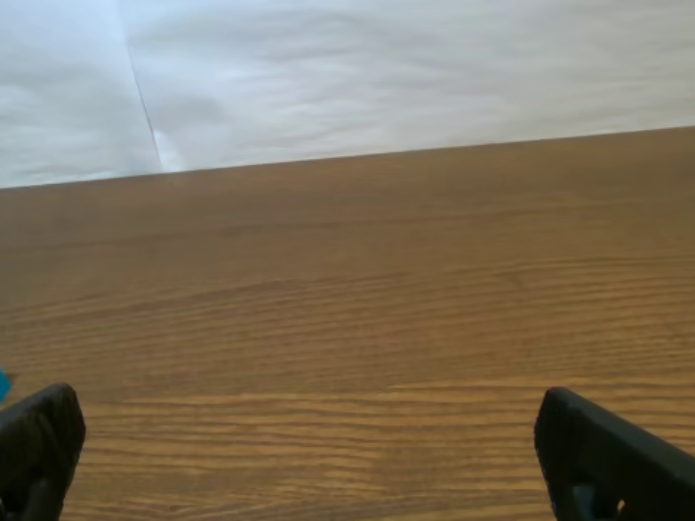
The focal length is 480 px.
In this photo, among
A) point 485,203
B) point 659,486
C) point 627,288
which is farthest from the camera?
point 485,203

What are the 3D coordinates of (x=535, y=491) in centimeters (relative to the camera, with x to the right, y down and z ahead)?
(9.4, 11.7, 24.7)

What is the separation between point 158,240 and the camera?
475mm

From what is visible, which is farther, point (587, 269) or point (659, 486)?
point (587, 269)

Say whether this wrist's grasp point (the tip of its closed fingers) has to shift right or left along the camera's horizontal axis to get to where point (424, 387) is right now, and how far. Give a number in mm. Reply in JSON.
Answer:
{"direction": "right", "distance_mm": 57}

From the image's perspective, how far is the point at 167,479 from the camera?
257 mm

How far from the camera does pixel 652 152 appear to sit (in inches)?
22.62

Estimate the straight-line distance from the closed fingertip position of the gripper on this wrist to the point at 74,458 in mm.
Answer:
50

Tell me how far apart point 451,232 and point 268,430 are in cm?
26.0

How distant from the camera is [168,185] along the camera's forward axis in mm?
582

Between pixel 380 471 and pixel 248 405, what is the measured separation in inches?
3.65

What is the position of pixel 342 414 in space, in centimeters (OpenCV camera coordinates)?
(-0.4, 9.5, 29.0)

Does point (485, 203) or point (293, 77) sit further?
point (293, 77)

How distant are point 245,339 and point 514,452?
193mm

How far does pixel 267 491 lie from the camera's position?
25.1 cm

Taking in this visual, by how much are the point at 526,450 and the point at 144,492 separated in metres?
0.212

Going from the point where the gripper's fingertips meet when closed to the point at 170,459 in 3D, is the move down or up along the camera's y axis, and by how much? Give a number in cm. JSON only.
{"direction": "down", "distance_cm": 8.5}

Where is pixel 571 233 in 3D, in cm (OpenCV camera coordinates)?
(20.0, -2.4, 44.4)

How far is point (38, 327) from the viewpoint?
37.3 cm

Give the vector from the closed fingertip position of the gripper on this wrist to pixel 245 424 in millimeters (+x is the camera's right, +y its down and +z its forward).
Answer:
(-55, 70, 188)

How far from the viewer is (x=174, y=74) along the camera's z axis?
55.2 cm

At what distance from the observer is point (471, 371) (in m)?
0.315

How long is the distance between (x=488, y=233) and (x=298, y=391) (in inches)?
9.59

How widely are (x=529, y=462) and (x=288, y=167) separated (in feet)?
1.460

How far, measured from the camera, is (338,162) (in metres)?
0.605

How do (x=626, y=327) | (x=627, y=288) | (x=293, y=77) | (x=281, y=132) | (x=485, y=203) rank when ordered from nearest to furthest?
1. (x=626, y=327)
2. (x=627, y=288)
3. (x=485, y=203)
4. (x=293, y=77)
5. (x=281, y=132)

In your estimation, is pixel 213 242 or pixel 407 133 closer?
pixel 213 242
